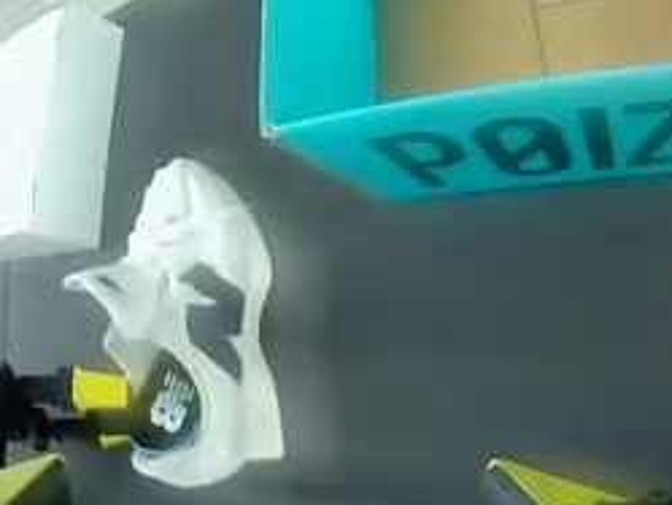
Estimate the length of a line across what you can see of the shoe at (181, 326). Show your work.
Physical size ~ 14.1 cm
Opposite edges: (112, 353), (268, 293)
Size in the image = sqrt((268 - 112)**2 + (353 - 293)**2) = 167 px
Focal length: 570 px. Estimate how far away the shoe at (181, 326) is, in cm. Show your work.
Depth = focal length * physical size / size in the image = 570 * 14.1 / 167 = 48.1 cm
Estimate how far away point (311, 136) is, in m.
0.312
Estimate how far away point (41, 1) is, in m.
2.574
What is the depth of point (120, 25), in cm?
68.3
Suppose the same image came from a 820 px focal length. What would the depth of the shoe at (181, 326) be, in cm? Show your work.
Depth = focal length * physical size / size in the image = 820 * 14.1 / 167 = 69.2 cm
